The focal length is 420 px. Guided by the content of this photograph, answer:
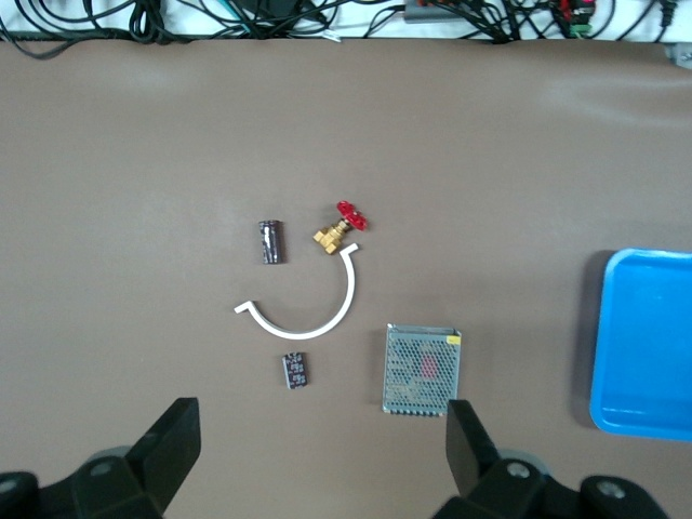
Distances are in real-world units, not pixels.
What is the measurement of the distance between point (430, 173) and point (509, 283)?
7.85 inches

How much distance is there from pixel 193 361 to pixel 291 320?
0.527 ft

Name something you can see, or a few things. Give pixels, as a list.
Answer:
- mesh box (423, 369)

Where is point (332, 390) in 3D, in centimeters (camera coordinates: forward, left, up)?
(62.2, 2.5, -18.8)

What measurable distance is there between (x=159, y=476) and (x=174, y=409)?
24mm

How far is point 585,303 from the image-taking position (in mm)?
613

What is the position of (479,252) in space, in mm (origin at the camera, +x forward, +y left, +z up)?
(615, -191, 17)

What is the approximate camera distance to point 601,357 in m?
0.581

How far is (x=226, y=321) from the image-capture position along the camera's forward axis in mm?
623

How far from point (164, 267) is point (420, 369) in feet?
1.317

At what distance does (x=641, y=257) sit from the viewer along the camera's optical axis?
579 mm

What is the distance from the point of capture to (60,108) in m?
0.622

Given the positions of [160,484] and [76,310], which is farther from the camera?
[76,310]

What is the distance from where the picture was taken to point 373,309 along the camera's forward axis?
24.36 inches

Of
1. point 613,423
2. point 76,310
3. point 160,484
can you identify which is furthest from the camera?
point 76,310

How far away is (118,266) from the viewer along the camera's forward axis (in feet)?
2.048

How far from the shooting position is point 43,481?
2.074ft

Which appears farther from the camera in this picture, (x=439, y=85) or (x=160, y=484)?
(x=439, y=85)
